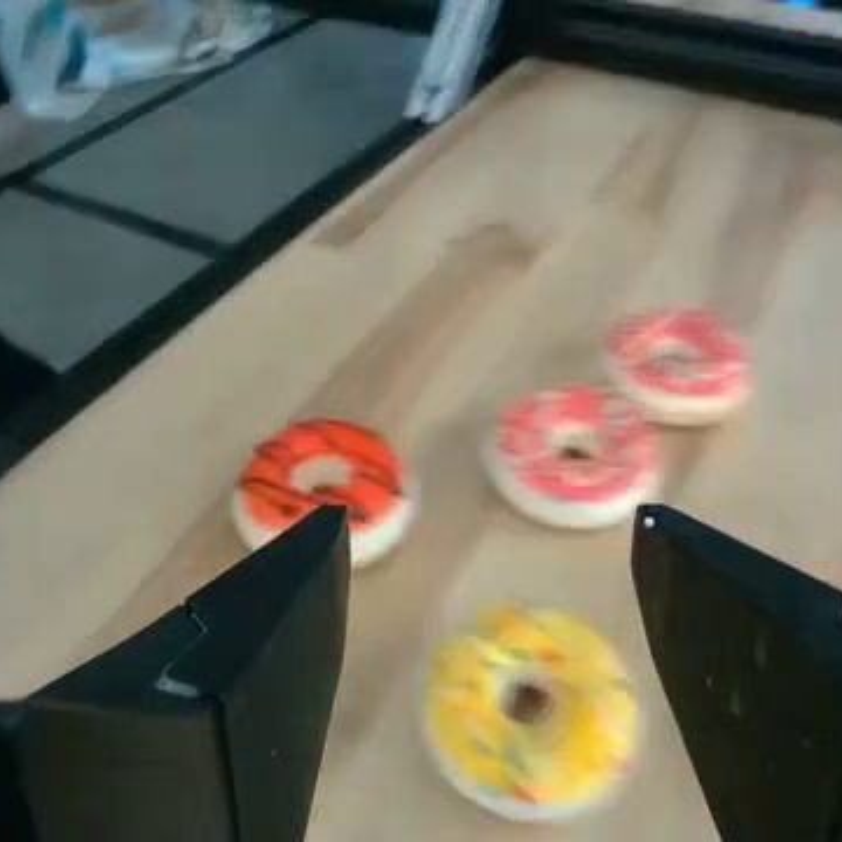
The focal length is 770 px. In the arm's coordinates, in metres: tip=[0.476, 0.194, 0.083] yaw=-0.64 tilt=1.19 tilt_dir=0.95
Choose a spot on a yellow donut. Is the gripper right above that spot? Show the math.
Yellow donut: at (536, 700)
Going straight down, the gripper lands at: (499, 764)
Offset right in the picture ≈ 0.009 m
Offset up in the picture ≈ 0.016 m
Picture right, in the arm's axes = (cos(yaw), sin(yaw)) = (cos(-0.64), sin(-0.64)) = (0.802, -0.597)
Picture up, in the arm's axes = (-sin(yaw), cos(yaw)) = (0.597, 0.802)
Move = offset right · picture right + offset up · picture up = 0.009 · (0.802, -0.597) + 0.016 · (0.597, 0.802) = (0.017, 0.007) m
Target = tip + move = (0.476, 0.194) + (0.017, 0.007) = (0.493, 0.201) m
Distance to move = √(0.017² + 0.007²) = 0.018 m
Lined up (within 0.02 m)? 0.018 < 0.02, so yes
